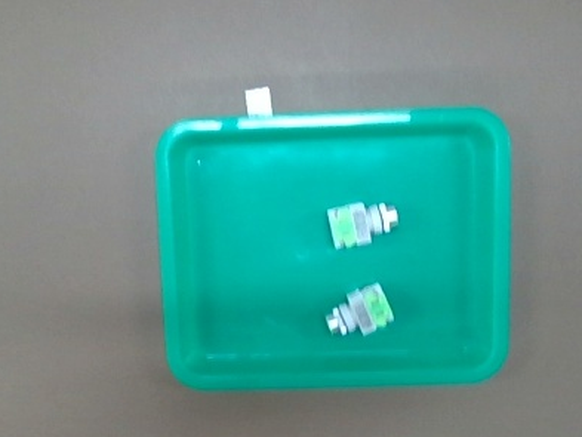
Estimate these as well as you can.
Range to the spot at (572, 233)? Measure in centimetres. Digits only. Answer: 58.2
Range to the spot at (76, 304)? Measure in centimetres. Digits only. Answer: 57.5
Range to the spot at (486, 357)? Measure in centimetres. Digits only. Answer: 56.0
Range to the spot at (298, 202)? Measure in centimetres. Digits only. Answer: 57.2
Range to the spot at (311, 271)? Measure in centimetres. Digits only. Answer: 57.8
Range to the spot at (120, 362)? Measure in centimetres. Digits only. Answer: 58.0
